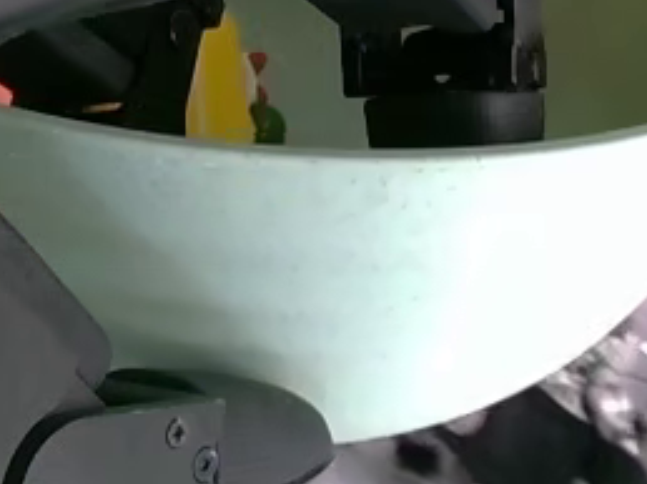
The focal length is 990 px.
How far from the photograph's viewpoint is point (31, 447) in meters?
0.09

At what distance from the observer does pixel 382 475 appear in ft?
8.19

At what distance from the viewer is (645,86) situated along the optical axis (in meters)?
0.21

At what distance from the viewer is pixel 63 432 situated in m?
0.09
